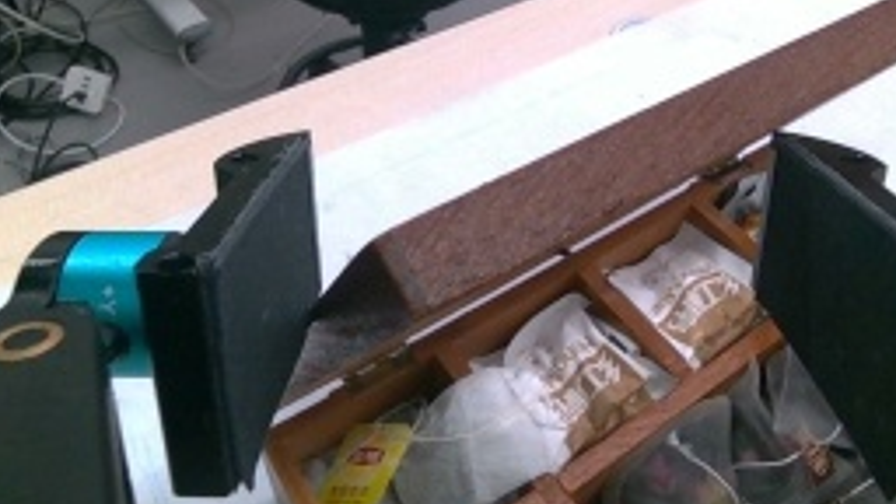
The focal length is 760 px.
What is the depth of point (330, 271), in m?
0.343
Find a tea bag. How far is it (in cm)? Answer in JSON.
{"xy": [687, 285], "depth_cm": 28.9}
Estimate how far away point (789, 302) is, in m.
0.106
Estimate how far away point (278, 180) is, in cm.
9.4
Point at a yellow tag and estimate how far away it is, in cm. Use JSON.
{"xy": [351, 491], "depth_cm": 23.2}
